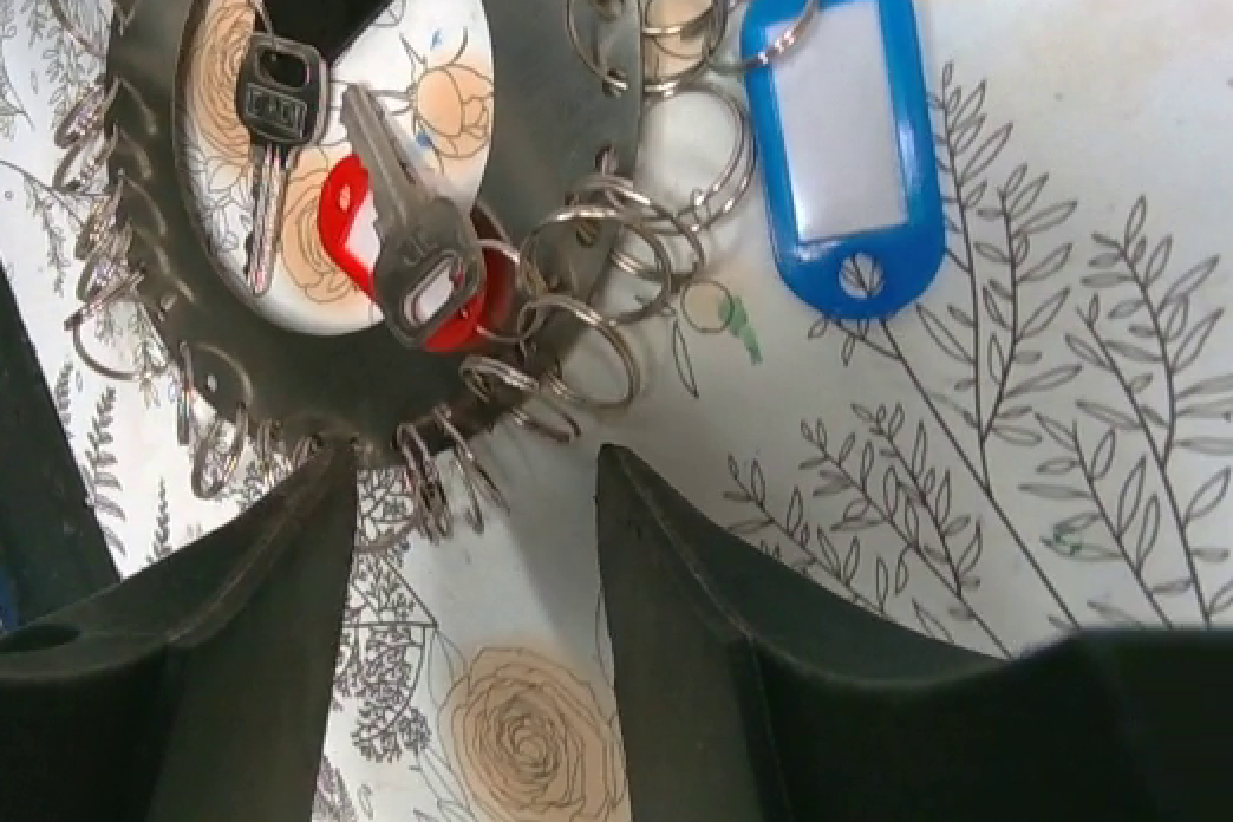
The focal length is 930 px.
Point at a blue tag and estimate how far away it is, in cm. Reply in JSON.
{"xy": [842, 124], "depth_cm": 12.5}
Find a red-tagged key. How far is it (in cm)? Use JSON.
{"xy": [348, 218], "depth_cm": 18.0}
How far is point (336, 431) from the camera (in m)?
0.19
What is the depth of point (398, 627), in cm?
18.6
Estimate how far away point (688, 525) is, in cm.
10.8
